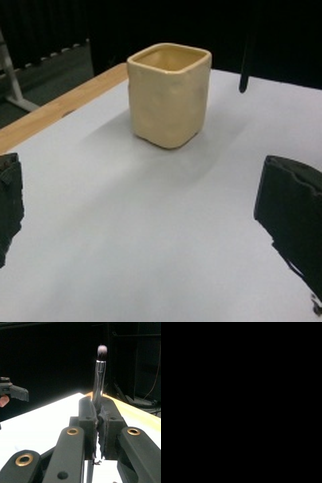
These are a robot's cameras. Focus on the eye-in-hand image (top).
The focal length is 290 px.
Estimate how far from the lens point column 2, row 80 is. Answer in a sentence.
The camera sees point column 2, row 80 at a depth of 206.3 centimeters.
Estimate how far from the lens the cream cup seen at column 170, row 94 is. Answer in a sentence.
The camera sees the cream cup seen at column 170, row 94 at a depth of 34.0 centimeters.
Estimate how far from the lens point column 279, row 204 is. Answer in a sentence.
The camera sees point column 279, row 204 at a depth of 8.5 centimeters.
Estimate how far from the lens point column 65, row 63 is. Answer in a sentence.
The camera sees point column 65, row 63 at a depth of 230.8 centimeters.
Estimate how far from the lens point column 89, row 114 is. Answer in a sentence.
The camera sees point column 89, row 114 at a depth of 47.2 centimeters.
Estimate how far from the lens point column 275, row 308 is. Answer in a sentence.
The camera sees point column 275, row 308 at a depth of 24.4 centimeters.
